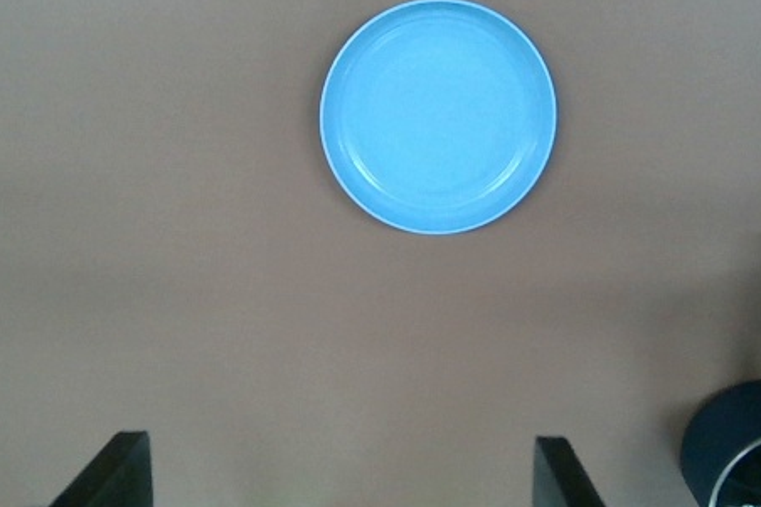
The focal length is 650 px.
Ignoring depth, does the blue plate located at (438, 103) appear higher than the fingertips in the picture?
yep
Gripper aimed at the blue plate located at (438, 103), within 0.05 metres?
nope
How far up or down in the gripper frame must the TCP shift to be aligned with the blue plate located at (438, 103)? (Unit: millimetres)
up 108 millimetres
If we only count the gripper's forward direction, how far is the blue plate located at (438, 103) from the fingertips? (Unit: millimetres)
405 millimetres
